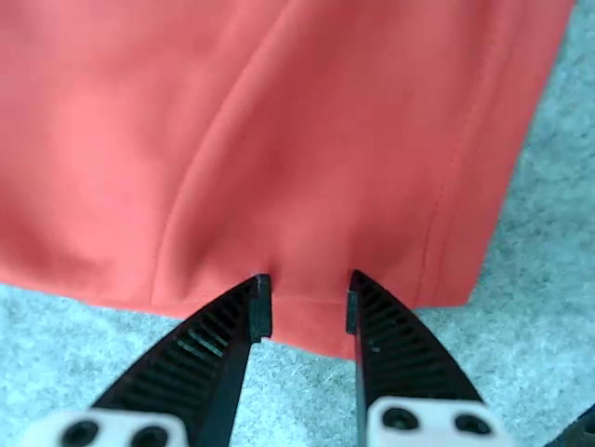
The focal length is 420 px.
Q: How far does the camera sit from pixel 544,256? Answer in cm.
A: about 13.6 cm
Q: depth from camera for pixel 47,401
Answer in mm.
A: about 165 mm
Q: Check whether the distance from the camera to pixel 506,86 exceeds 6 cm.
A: yep
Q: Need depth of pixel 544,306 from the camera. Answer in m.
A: about 0.143 m
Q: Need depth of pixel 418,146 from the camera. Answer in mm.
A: about 118 mm
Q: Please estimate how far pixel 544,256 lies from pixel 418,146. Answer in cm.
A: about 5.8 cm
